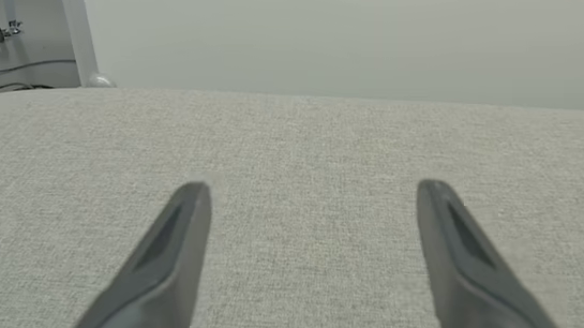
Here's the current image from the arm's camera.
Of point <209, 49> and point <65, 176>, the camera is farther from point <209, 49>.
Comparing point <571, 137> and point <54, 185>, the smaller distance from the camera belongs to point <54, 185>.
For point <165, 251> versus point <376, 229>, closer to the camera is point <165, 251>.
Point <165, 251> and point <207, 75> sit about 613 mm from each other.
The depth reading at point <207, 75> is 677 mm.
